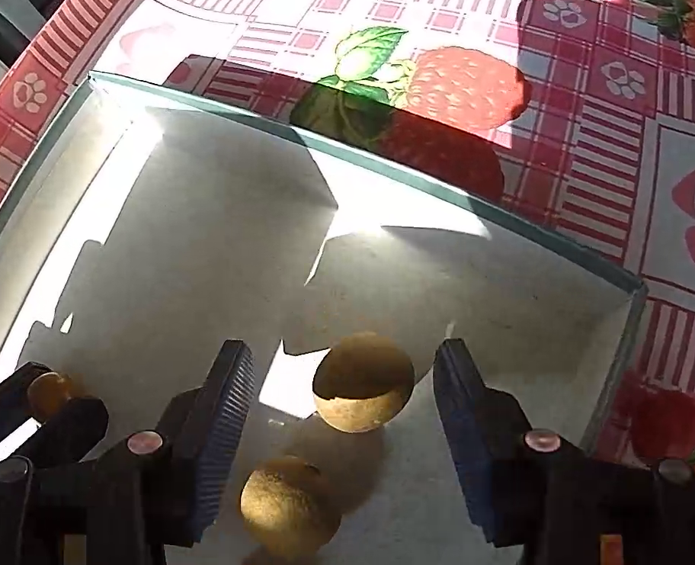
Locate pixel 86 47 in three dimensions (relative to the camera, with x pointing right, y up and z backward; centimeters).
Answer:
(-12.8, 11.1, -18.2)

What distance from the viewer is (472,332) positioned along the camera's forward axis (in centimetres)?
13.4

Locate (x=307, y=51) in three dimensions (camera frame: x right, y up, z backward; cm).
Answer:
(-1.7, 9.8, -18.1)

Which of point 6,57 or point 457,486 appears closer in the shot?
point 457,486

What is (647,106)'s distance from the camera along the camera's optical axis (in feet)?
0.468

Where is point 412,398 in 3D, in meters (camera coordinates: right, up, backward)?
(0.019, -0.034, -0.132)

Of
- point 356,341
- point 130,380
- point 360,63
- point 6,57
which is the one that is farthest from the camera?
point 6,57

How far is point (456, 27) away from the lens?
0.556 feet

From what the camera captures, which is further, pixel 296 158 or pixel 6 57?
pixel 6 57

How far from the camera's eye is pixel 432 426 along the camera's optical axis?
12.9 cm

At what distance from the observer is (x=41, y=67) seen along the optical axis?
0.166m

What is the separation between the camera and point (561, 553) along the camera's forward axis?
0.178ft

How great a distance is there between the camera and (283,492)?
0.109 meters

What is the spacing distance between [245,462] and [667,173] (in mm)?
171

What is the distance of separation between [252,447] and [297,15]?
18.1 centimetres

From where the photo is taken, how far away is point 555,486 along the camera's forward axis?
2.65 inches

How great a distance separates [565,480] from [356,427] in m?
0.062

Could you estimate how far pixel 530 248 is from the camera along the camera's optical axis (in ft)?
0.362

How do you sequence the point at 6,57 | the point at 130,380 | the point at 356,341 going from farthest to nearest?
the point at 6,57 > the point at 130,380 > the point at 356,341

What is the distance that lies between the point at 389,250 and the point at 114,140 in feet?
0.441

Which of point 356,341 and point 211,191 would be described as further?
point 211,191

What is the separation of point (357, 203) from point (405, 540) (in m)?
0.102

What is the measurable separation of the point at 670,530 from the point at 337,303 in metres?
0.111
